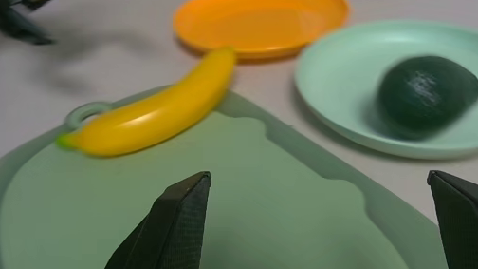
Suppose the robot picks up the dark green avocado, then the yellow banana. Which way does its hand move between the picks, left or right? left
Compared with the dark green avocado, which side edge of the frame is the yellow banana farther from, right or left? right
